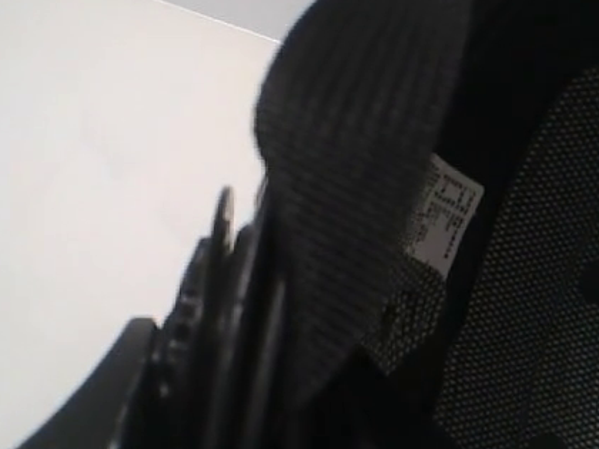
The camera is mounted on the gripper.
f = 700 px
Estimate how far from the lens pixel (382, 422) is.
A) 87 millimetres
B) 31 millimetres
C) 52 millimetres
A
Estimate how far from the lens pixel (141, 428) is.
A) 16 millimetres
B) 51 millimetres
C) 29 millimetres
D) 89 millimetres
D
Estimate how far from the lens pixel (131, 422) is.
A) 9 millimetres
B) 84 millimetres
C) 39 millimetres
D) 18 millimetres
B
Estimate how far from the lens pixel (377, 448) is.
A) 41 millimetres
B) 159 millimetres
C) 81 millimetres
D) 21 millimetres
C
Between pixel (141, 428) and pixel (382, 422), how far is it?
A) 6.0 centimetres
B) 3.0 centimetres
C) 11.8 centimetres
B
